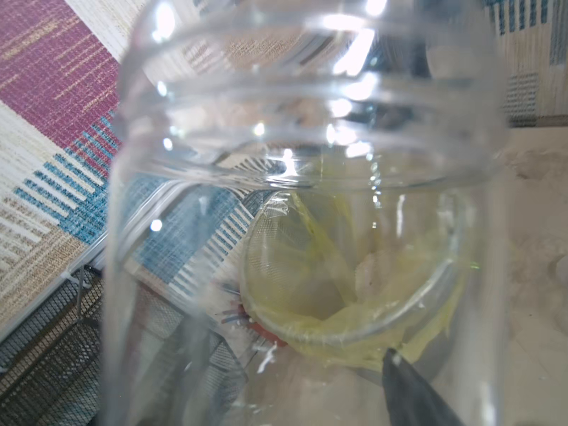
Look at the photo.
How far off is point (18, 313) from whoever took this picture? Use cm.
approximately 38.2 cm
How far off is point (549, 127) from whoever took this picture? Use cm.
approximately 45.9 cm
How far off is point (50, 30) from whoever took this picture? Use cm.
approximately 31.5 cm
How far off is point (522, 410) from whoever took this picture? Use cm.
approximately 29.2 cm
